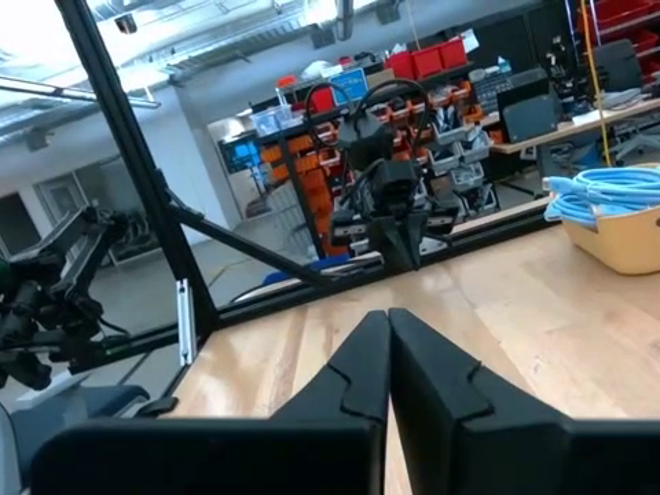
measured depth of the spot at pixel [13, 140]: 436.9 centimeters.
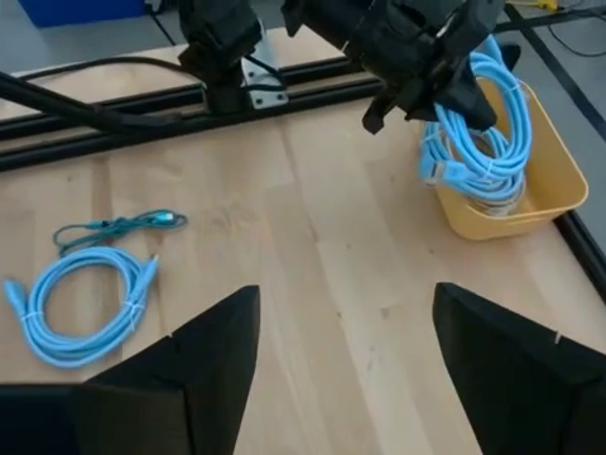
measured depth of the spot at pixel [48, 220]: 50.8 centimeters.
